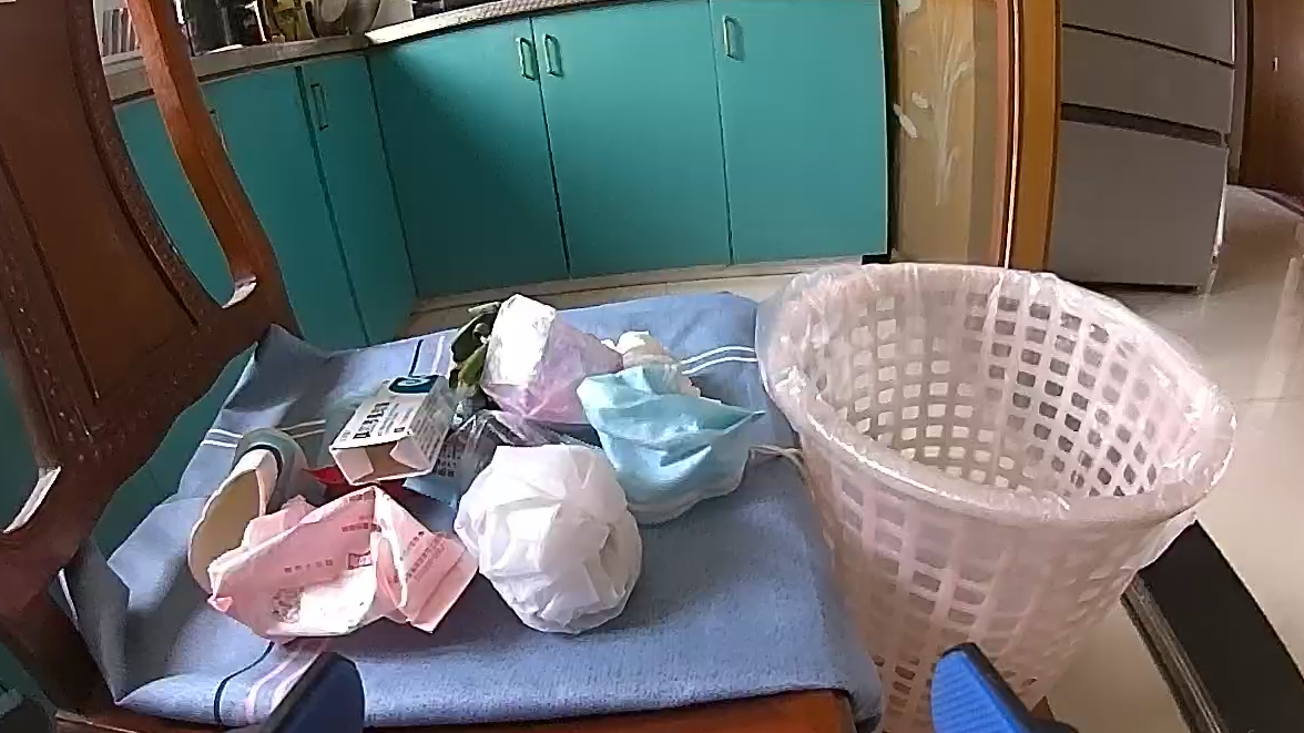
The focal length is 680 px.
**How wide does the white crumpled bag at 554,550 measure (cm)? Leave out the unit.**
6.5

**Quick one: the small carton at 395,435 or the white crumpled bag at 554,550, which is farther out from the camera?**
small carton

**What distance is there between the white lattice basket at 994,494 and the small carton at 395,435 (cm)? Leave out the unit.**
26.5

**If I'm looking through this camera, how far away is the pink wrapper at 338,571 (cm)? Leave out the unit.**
29.0

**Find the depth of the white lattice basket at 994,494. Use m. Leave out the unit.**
0.252

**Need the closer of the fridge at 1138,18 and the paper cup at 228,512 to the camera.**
paper cup

